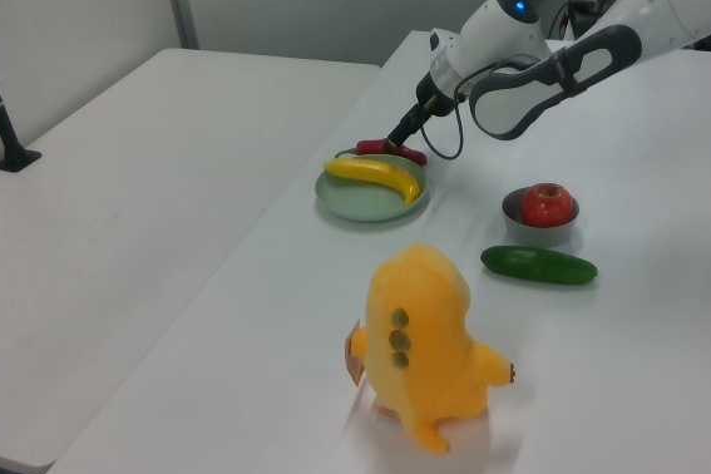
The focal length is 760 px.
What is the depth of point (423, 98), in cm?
126.7
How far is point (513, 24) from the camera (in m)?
1.109
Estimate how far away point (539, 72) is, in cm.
104.9
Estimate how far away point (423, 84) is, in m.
1.265
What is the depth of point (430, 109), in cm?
127.1
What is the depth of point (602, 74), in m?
1.017
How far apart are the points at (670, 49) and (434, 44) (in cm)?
38.7
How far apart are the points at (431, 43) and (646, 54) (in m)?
0.376
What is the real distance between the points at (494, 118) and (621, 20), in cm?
21.3
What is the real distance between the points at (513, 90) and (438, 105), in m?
0.206
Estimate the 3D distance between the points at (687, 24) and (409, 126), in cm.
46.1
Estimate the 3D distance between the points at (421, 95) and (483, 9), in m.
0.187
